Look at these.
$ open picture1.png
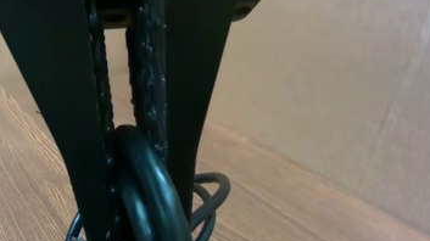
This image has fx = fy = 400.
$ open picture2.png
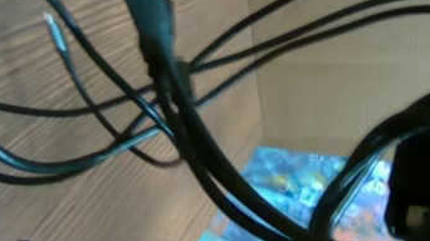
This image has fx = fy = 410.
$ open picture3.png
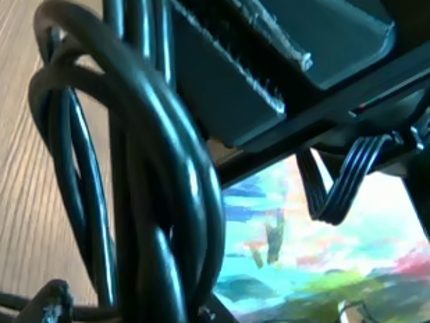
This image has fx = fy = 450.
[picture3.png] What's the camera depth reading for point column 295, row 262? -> 54.9 inches
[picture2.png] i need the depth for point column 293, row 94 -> 32.7 inches
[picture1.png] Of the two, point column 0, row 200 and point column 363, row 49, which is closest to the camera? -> point column 0, row 200
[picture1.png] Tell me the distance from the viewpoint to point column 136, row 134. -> 3.1 inches
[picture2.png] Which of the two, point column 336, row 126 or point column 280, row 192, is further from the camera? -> point column 280, row 192
